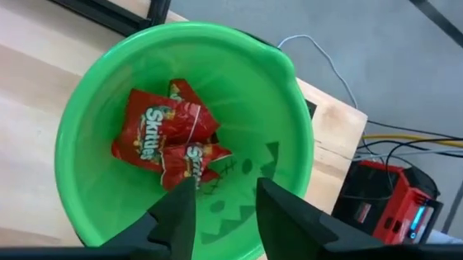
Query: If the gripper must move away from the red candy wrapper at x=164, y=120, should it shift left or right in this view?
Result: right
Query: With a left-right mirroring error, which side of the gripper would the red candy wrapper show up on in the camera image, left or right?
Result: right
